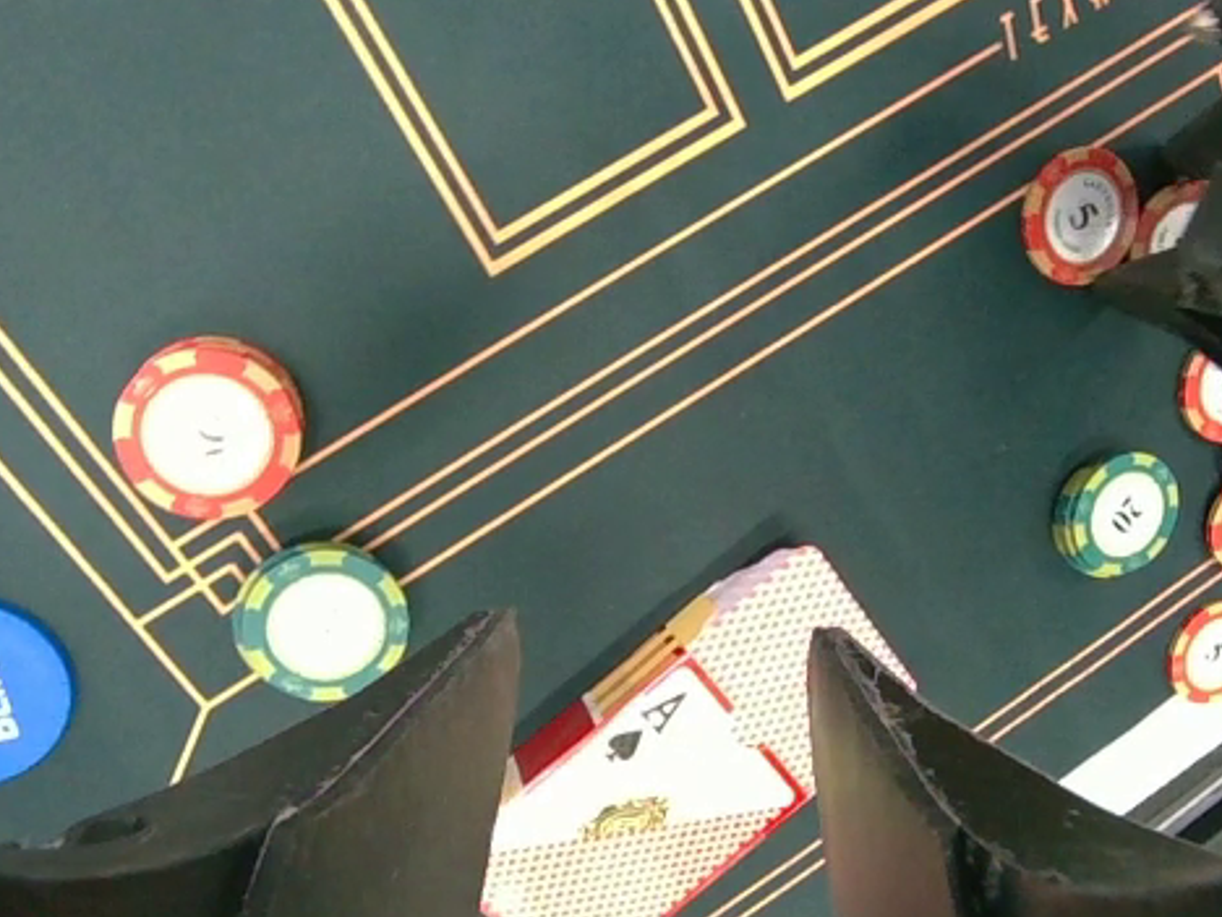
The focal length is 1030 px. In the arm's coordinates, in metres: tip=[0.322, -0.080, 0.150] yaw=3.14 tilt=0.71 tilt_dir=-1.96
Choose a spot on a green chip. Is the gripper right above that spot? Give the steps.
Green chip: pixel (322, 607)
Where the gripper would land: (523, 471)
Gap right in the image: about -0.053 m
Gap up in the image: about -0.028 m
Image right, in the arm's axes = (cos(yaw), sin(yaw)) = (cos(3.14), sin(3.14)) = (-1.000, 0.002)
Image up, in the arm's axes = (-sin(yaw), cos(yaw)) = (-0.002, -1.000)
Move = gap right * image right + gap up * image up = -0.053 * (-1.000, 0.002) + (-0.028) * (-0.002, -1.000) = (0.053, 0.028) m
New position = tip + move = (0.322, -0.080) + (0.053, 0.028) = (0.375, -0.052) m
Length of the move = sqrt(0.053^2 + 0.028^2) = 0.060 m
Lined up (within 0.02 m)? 0.060 >= 0.02, so no
